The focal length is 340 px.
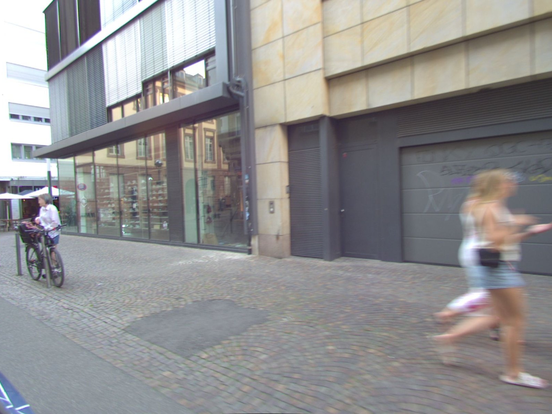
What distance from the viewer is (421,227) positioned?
22.6ft

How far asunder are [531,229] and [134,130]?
447 inches

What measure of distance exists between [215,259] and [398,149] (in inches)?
187

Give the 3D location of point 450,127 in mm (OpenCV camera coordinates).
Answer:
(3189, -1403, 6364)

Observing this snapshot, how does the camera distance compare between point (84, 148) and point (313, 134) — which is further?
point (84, 148)

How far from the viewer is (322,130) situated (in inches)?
297

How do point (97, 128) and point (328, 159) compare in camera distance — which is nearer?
point (328, 159)

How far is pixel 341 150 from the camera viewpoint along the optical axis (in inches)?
305

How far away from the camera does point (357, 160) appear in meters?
7.52

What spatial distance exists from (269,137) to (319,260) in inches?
119

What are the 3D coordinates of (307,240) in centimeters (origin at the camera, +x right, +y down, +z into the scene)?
(73, 75, 804)

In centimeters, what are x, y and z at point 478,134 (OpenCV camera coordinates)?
(353, -122, 609)

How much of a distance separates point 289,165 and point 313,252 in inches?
81.8

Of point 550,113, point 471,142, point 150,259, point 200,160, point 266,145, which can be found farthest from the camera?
point 200,160

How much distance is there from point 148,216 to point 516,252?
10.9 meters

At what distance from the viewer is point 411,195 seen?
6.96 m

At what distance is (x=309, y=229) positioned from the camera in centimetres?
799

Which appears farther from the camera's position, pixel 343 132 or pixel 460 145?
pixel 343 132

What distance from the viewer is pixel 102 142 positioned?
13401 millimetres

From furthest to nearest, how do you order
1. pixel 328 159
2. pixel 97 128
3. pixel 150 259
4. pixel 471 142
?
pixel 97 128 → pixel 150 259 → pixel 328 159 → pixel 471 142

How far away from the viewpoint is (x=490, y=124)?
5.96 meters

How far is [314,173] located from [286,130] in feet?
4.19

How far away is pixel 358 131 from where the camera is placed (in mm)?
7519
